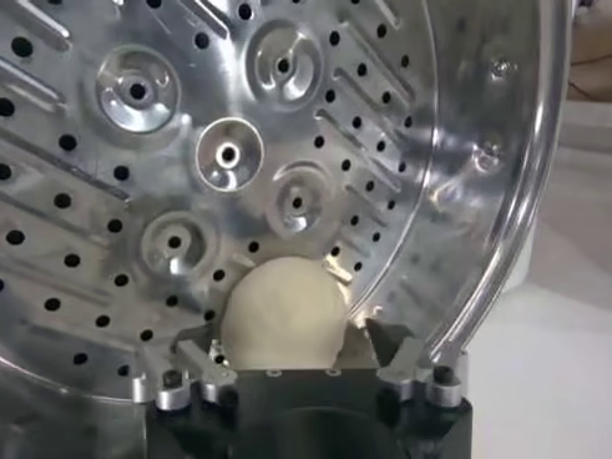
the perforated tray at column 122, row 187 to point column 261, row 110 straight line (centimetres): 7.7
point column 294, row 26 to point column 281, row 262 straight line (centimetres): 12.9
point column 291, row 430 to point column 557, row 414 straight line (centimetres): 47.6
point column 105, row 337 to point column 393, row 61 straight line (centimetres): 21.9
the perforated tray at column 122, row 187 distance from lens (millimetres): 182
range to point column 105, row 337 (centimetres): 20.3
